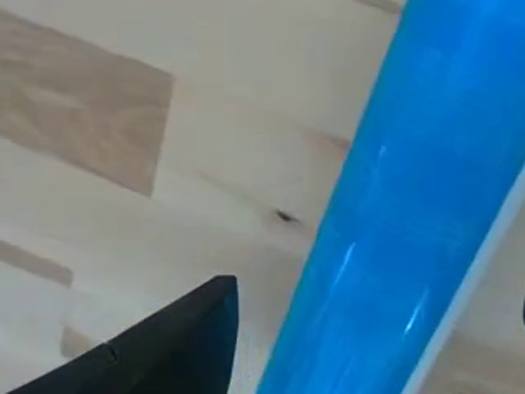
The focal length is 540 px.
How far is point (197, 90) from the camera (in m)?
0.18
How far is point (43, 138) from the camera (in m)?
0.20
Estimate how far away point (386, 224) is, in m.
0.14
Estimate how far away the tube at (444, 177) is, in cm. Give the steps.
Physical span ≈ 4.5 cm
Edges: (357, 131), (514, 215)
Span in the image = sqrt((514 - 357)^2 + (215 - 131)^2) = 178 px
Distance = focal length * physical span / span in the image = 540 * 4.5 / 178 = 13.7 cm
